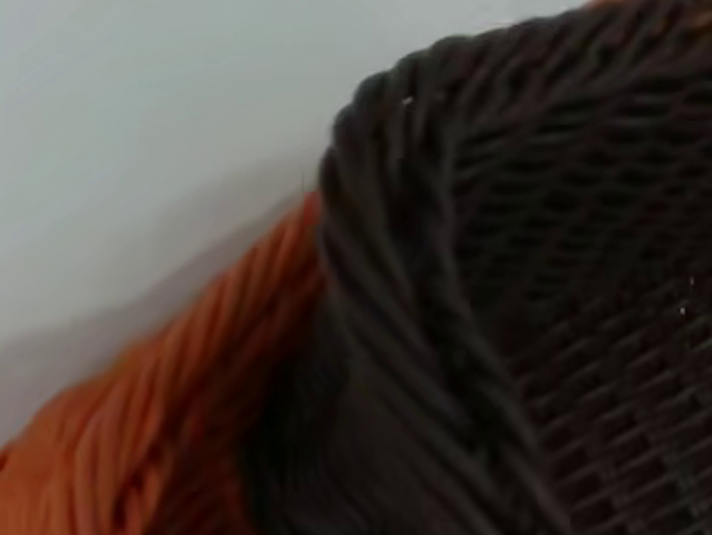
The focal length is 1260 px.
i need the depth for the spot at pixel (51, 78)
28.9cm
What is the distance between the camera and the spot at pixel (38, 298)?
28.4cm
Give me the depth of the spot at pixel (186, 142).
31.8cm
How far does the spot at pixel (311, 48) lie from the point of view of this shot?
35.2cm
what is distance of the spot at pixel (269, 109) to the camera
34.0cm
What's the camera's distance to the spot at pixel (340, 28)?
36.2cm
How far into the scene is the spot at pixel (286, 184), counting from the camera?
34.3cm
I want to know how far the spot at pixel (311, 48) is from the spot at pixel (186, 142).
5.4cm
